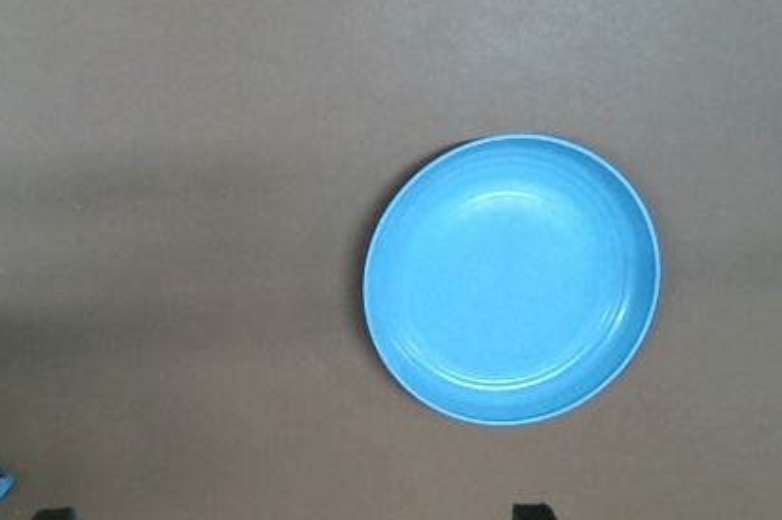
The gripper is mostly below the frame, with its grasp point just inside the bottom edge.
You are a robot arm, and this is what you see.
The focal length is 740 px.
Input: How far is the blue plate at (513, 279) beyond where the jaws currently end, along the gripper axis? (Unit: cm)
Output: 34.0
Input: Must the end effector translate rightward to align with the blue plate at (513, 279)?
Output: yes
